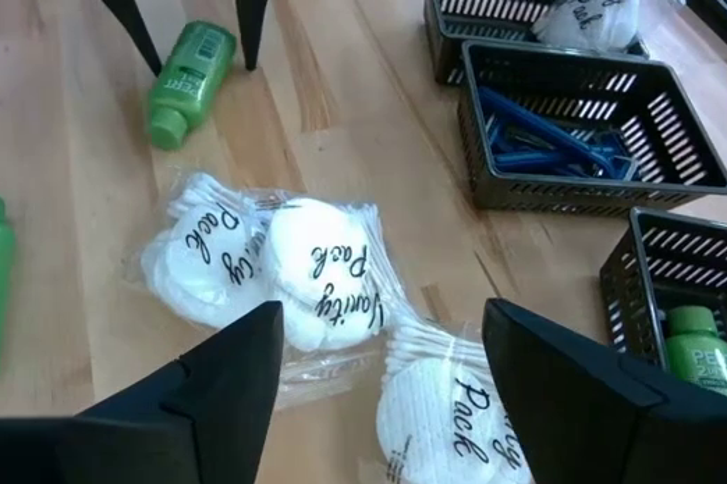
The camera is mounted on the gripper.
After a 15 cm push forward along its pointing axis, is the end effector still shy of the bright green Pert bottle at pixel (704, 359)?
no
What forward advance puts the fingertips level with the black basket at pixel (605, 95)? Give it in cm.
25.1 cm
What vertical correction in the tool frame aligns the tool tip with the black basket at pixel (605, 95)? Give it in cm.
4.4 cm up
how far to strafe and how far to raise or lower to aim at the bright green Pert bottle at pixel (704, 359)
Give it in cm.
17.5 cm to the right, then 8.3 cm down
Side of the black basket at pixel (605, 95) with respect to the end effector: left or right?
right
